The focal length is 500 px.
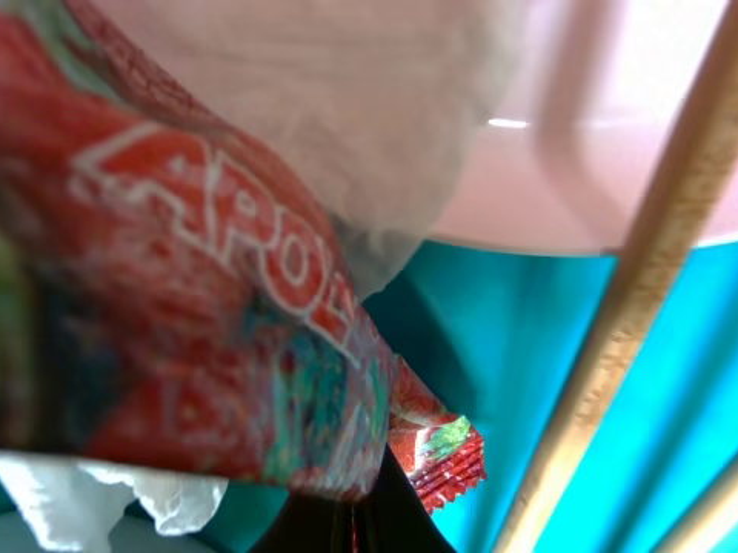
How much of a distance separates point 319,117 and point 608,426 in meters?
0.098

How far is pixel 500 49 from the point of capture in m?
0.076

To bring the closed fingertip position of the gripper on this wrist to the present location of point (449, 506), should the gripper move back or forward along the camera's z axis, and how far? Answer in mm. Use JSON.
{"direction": "forward", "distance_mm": 35}

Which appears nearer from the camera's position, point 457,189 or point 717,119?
point 717,119

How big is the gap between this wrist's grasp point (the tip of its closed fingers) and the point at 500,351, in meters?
0.039

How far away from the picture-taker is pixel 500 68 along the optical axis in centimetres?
7.7

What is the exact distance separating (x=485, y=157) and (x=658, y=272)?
0.030m

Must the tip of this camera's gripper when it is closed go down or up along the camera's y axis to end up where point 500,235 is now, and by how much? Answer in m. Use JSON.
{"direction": "up", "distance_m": 0.040}

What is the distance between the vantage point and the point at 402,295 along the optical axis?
0.102m

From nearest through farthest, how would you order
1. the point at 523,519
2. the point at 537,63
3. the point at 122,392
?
the point at 122,392, the point at 537,63, the point at 523,519

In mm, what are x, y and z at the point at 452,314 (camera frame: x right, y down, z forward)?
(17, 8, 105)

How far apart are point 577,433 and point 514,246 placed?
0.034m

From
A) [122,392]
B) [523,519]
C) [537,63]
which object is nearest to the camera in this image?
[122,392]

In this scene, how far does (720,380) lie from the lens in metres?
0.114

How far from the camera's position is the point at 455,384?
0.114 meters

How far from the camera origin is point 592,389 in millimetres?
79

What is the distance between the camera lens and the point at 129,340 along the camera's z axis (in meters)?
0.042

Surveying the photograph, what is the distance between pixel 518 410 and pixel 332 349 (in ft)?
0.227

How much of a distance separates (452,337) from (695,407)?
0.203 ft

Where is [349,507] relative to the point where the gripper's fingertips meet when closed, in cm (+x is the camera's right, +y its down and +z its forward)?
(0.1, -0.3, -2.8)

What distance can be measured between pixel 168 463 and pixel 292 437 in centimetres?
1.7

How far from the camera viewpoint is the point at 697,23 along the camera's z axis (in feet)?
0.241

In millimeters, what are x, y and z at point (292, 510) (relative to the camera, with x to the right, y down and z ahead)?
(-10, 30, 63)

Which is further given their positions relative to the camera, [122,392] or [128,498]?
[128,498]

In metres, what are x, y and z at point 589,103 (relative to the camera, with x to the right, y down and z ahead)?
(0.034, -0.027, 0.079)

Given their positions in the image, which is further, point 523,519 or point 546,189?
point 523,519

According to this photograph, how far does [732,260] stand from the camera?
0.100m
